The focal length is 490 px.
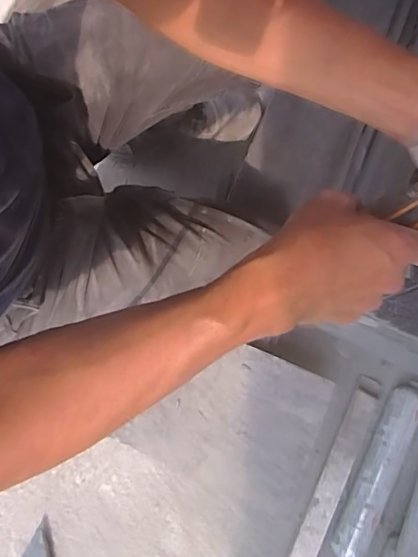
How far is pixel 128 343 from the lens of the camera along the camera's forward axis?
306 mm

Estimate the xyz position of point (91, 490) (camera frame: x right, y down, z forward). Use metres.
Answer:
(-0.184, 0.328, 0.842)

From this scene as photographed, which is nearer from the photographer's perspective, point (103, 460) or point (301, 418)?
point (301, 418)

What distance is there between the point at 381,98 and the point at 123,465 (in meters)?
0.713

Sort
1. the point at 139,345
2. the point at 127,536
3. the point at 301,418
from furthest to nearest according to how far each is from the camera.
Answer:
the point at 127,536
the point at 301,418
the point at 139,345

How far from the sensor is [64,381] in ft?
0.976

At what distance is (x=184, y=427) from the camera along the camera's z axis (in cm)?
73.9

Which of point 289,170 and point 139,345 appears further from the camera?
point 289,170

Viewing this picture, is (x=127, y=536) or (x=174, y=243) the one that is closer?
(x=174, y=243)

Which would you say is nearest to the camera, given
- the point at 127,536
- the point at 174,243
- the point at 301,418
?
the point at 174,243

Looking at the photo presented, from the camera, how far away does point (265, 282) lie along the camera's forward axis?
30.9 centimetres

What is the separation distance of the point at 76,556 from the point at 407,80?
838mm

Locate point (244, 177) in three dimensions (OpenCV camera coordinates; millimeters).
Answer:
(65, -186, 839)

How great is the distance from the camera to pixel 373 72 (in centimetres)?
32.6

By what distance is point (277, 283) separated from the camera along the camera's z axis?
1.018ft

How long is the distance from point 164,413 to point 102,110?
1.471 feet

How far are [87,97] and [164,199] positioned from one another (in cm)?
19.4

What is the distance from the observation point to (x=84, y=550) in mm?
838

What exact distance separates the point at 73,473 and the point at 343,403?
454 mm

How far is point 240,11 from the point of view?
30.2 cm

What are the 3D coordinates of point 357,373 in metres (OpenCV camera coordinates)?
(0.250, 0.150, 0.827)

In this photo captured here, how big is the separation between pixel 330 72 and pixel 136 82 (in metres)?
0.216

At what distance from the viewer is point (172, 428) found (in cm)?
74.3
